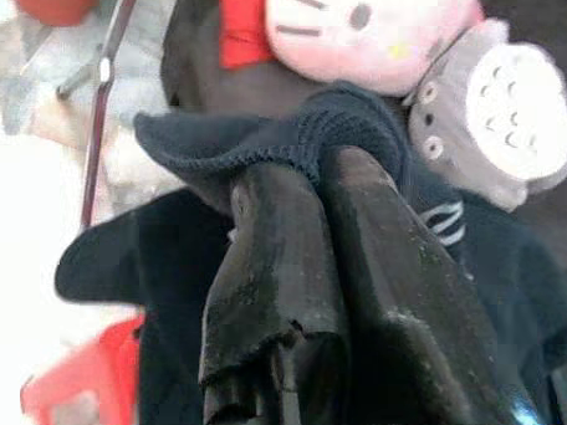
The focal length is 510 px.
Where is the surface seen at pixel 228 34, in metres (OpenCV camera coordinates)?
(-0.096, -0.307, 0.858)

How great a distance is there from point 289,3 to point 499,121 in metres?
0.375

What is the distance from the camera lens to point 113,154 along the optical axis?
111.7 centimetres

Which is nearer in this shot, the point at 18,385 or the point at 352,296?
the point at 352,296

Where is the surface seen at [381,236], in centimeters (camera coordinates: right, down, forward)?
(1.2, 0.3, 6.5)

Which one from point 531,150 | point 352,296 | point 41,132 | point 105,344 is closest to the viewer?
point 352,296

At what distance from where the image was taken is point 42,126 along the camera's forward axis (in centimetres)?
105.5

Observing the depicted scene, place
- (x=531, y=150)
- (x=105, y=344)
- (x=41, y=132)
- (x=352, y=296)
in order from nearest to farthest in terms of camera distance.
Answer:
(x=352, y=296) < (x=105, y=344) < (x=531, y=150) < (x=41, y=132)

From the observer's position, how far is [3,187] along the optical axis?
3.117ft

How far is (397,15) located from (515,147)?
10.80 inches

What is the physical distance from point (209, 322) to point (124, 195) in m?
1.076

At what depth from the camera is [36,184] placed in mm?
987

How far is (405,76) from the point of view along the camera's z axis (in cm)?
86.3

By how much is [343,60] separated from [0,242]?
69.1 centimetres

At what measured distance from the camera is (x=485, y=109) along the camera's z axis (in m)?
0.810

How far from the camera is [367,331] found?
0.061 m

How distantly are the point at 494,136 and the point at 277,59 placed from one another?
1.218ft

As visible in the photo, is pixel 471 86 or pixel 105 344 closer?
pixel 105 344

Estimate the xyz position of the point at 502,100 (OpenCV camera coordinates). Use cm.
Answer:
(34.6, -17.8, 80.9)

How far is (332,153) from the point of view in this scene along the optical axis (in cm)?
8.8

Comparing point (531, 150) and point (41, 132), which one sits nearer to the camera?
point (531, 150)

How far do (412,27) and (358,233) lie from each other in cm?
81.9

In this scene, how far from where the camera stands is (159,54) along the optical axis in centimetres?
134.1
